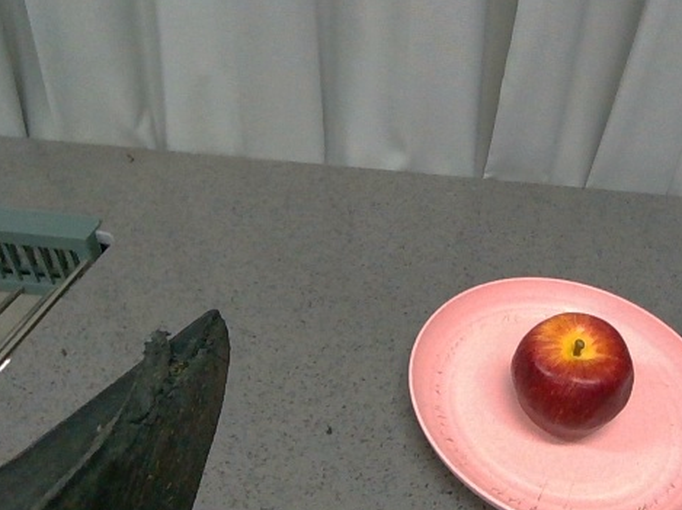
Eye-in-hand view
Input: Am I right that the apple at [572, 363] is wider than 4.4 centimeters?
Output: yes
